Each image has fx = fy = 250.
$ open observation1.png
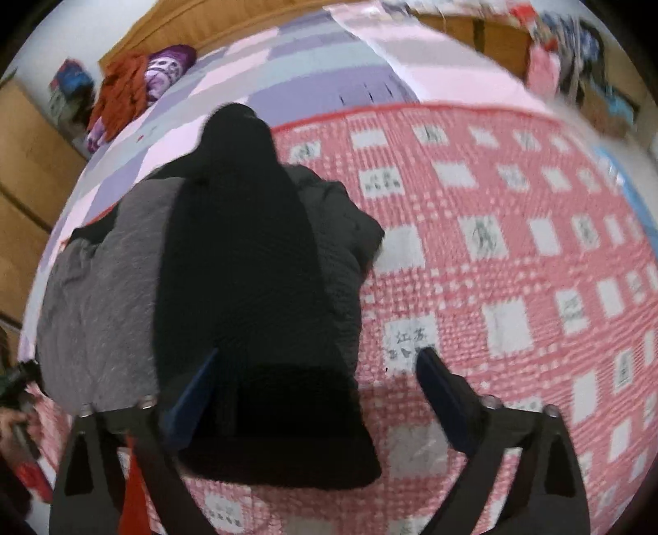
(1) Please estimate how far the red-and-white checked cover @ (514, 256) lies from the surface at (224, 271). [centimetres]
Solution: Somewhere around 22.9cm.
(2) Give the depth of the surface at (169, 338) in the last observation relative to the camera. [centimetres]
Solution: The camera is 11.4cm from the surface at (169, 338) in the last observation.
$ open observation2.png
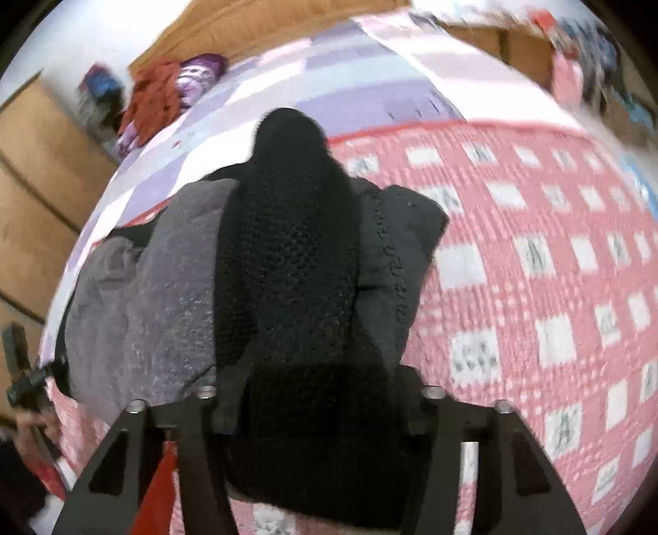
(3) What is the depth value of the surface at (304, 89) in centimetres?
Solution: It's about 52.8cm away.
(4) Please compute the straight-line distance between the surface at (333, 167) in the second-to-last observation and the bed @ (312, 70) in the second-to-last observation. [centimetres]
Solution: It comes to 39.7cm.
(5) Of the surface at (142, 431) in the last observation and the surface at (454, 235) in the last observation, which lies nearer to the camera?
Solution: I'd say the surface at (142, 431) in the last observation.
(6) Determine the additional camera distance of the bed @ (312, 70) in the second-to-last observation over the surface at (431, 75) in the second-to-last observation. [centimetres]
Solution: I'd say 9.6cm.
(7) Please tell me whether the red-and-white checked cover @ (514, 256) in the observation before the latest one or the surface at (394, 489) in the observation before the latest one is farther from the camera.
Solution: The red-and-white checked cover @ (514, 256) in the observation before the latest one is deeper.
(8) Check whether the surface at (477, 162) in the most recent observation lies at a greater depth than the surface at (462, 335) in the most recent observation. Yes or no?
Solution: yes
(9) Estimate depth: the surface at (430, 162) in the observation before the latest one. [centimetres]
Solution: It's 24.1cm away.
